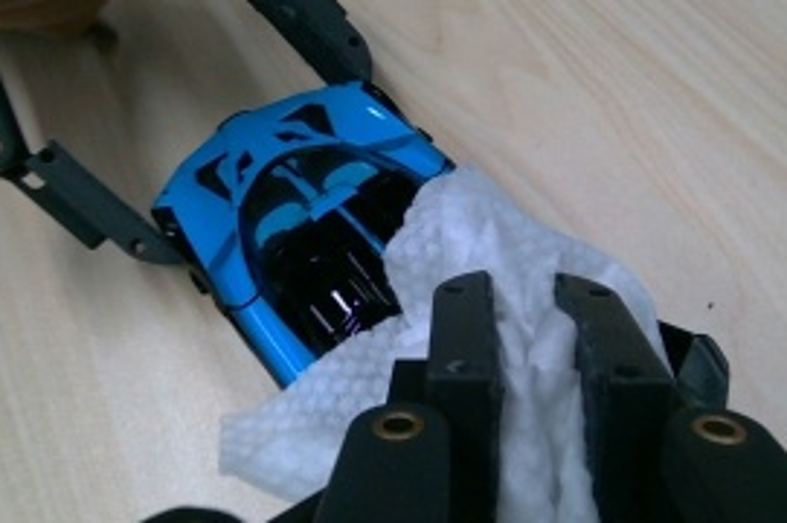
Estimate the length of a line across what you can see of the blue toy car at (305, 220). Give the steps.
Physical size ≈ 6.5 cm
Opposite edges: (215, 296), (416, 129)
Apparent size = sqrt((416 - 215)^2 + (296 - 129)^2) = 261 px
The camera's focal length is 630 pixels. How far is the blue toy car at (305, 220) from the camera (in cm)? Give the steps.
Distance = focal length * physical size / apparent size = 630 * 6.5 / 261 = 15.7 cm
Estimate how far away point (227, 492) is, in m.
0.141
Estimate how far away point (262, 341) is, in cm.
13.8
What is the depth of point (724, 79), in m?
0.191
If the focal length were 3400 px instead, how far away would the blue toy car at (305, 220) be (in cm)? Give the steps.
Distance = focal length * physical size / apparent size = 3400 * 6.5 / 261 = 84.7 cm
